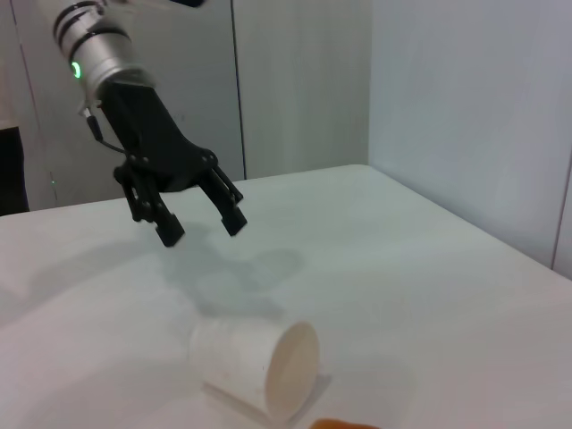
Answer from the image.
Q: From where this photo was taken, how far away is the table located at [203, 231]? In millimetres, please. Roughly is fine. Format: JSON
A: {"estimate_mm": 786}
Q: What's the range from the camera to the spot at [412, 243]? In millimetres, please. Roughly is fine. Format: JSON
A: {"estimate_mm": 740}
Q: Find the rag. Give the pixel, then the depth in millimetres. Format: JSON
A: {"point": null, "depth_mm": null}
